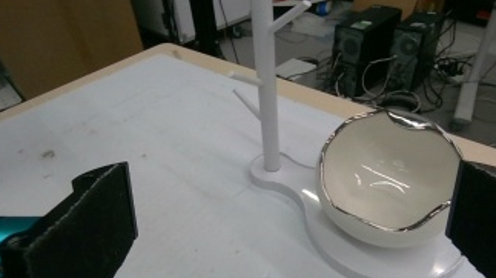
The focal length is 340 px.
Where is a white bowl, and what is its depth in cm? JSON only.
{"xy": [389, 160], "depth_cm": 33.9}
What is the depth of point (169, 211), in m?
0.400
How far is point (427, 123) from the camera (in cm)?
30.5
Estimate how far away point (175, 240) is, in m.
0.367
